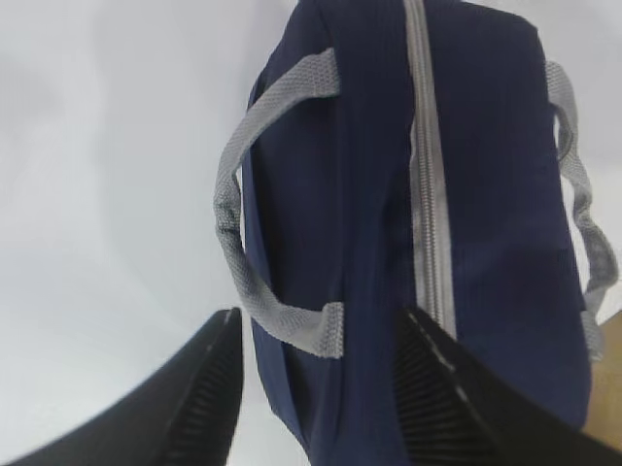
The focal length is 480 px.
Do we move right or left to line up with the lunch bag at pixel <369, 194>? right
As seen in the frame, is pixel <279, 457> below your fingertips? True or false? True.
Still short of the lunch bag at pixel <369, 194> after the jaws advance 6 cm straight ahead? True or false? False.
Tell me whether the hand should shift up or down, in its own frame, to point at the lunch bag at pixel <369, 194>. Up.
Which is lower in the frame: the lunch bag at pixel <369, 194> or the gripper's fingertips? The gripper's fingertips.
